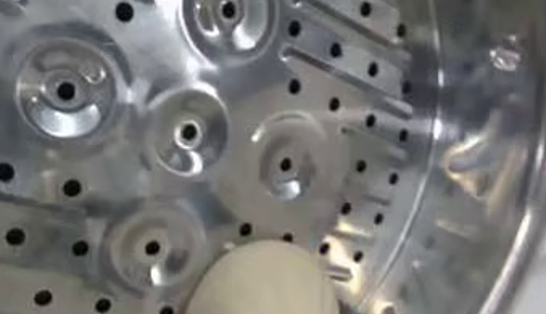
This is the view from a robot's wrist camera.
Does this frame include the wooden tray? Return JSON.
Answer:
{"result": false}
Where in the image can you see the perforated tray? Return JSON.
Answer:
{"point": [65, 90]}
